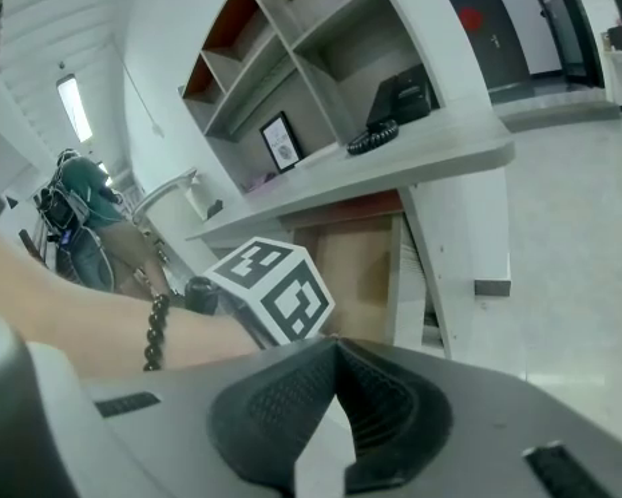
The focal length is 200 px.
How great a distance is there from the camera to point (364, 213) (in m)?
0.21

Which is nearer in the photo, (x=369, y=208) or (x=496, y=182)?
(x=369, y=208)

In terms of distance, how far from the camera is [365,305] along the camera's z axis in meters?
0.26

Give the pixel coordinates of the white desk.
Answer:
[363, 161]

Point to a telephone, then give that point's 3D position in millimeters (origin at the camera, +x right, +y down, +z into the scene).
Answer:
(396, 102), at (146, -259, 281)

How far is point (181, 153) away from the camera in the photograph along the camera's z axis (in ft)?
4.38

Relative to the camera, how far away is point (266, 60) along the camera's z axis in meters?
0.44

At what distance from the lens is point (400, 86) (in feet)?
0.97

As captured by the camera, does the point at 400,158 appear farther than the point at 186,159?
No

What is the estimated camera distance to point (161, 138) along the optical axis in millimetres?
1411

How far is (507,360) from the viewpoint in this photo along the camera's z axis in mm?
427

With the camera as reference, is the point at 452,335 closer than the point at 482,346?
Yes

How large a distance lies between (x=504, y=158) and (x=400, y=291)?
0.14m

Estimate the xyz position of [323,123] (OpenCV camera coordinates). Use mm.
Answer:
(31, -405, 580)

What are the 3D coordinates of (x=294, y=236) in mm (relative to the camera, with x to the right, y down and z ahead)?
(-26, -21, 326)

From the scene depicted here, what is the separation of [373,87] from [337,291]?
50.9cm

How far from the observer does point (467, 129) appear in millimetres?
110

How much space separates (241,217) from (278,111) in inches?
21.75

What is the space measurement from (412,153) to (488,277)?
2.342ft
